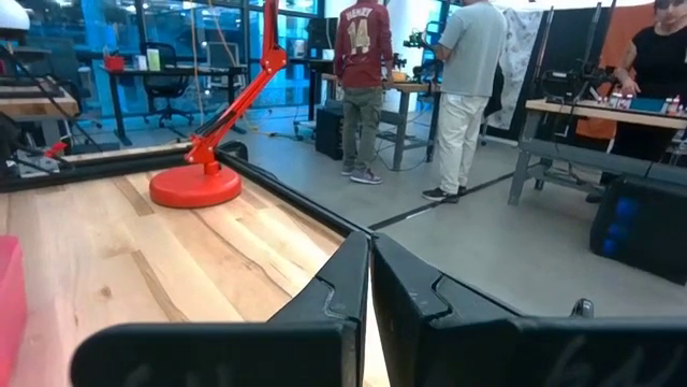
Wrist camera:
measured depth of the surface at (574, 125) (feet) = 7.5
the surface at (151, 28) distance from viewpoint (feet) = 11.4
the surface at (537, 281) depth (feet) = 5.6
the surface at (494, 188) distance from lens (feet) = 9.3
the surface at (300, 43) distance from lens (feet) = 12.9
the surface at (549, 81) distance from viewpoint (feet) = 7.0
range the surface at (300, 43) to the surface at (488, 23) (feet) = 8.1
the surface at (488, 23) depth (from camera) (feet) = 6.4
